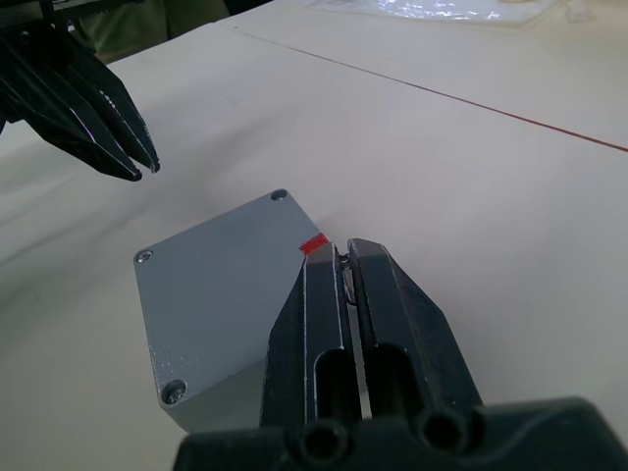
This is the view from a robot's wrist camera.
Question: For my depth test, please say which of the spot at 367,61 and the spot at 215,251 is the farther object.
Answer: the spot at 367,61

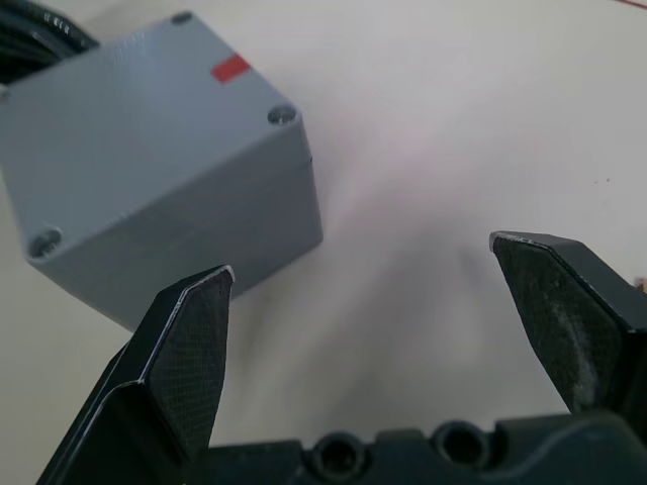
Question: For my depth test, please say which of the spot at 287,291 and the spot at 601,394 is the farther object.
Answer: the spot at 287,291

